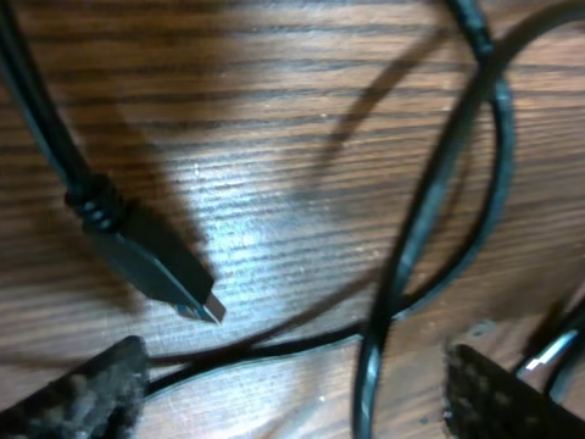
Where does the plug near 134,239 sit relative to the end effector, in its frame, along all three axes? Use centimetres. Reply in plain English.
Approximately 3.2 cm to the left, 3.5 cm up and 0.3 cm back.
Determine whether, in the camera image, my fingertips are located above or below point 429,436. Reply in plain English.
The fingertips appear above point 429,436 in the camera image.
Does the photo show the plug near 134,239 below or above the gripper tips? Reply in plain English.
In the photo, the plug near 134,239 is above the gripper tips.
